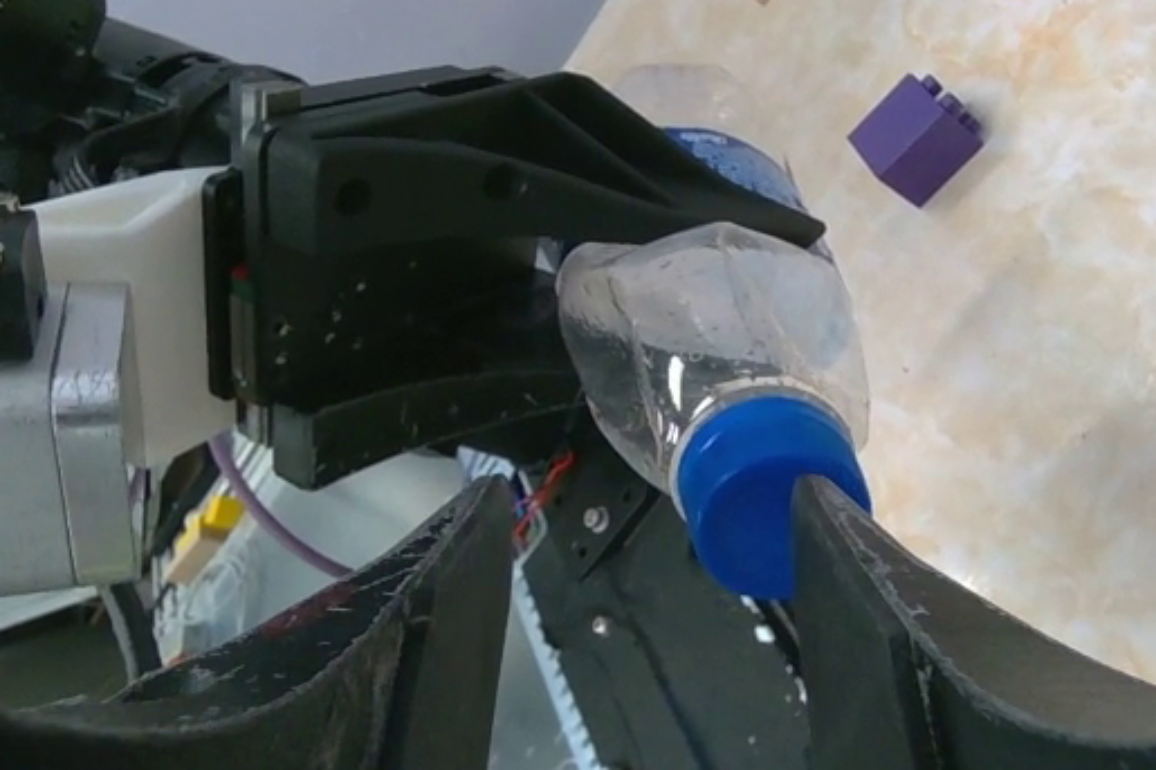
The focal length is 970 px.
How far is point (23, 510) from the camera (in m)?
0.147
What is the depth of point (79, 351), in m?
0.148
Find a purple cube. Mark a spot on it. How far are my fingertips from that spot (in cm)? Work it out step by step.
Where the fingertips would meet: pixel (652, 493), depth ~ 14.9 cm
Purple cube: pixel (916, 140), depth ~ 39.6 cm
Forward = object depth - fingertip depth = 39.6 - 14.9 = 24.7 cm
Right of the fingertips ~ 10.1 cm
Down from the fingertips ~ -11.0 cm
Total distance = sqrt(forward**2 + right**2 + down**2) = sqrt(24.7**2 + 10.1**2 + (-11.0)**2) = 28.9 cm
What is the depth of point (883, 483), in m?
0.395
